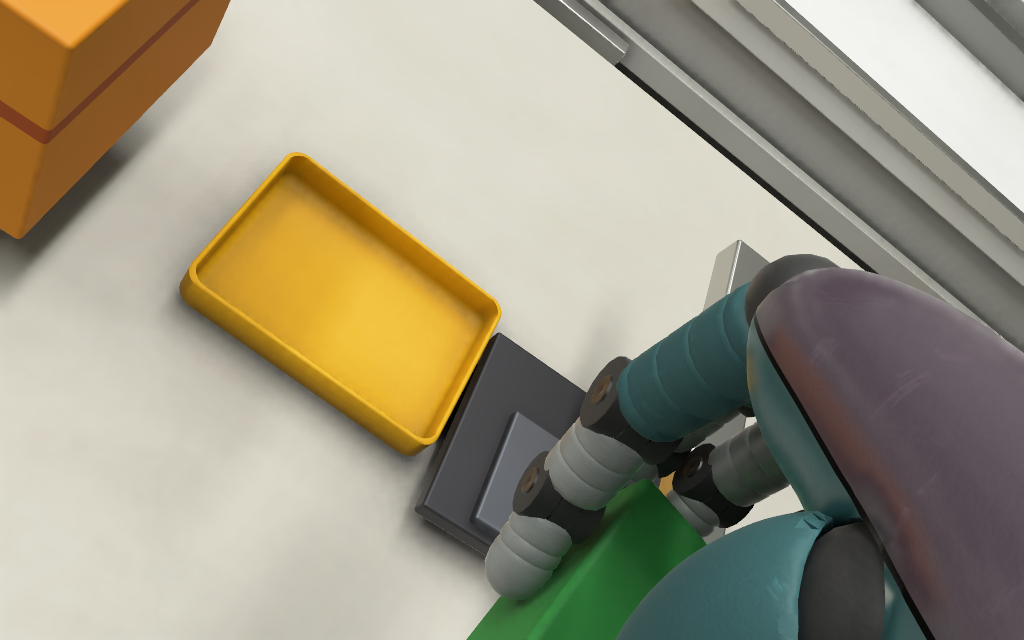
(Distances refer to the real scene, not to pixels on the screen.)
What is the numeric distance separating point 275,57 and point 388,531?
0.968ft

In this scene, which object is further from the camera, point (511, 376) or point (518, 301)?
point (518, 301)

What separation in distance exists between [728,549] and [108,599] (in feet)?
1.158

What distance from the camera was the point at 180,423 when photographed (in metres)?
0.432

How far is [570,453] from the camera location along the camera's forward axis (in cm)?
17.8

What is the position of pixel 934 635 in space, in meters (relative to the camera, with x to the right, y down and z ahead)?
(0.036, 0.027, 0.080)

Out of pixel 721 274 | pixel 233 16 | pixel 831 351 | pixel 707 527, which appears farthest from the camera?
pixel 233 16

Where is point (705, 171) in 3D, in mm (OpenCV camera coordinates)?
(159, -122, 756)

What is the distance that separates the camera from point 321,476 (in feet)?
1.505

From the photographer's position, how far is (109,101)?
0.356m

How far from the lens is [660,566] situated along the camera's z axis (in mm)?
189

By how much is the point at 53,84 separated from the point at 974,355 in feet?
0.934

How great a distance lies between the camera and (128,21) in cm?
31.3

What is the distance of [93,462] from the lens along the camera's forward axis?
1.326 feet

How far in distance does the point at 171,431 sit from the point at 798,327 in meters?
0.368

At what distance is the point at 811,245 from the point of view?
0.793m

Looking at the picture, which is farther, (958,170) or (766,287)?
(958,170)

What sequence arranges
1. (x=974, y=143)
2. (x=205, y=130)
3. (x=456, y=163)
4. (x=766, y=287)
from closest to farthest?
(x=766, y=287)
(x=205, y=130)
(x=456, y=163)
(x=974, y=143)

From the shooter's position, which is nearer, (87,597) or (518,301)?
(87,597)

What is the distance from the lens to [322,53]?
584mm

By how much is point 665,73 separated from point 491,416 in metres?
0.456

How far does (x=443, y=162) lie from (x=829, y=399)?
0.511 metres

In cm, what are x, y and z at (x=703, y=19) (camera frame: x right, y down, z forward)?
(16.8, -26.3, 80.7)
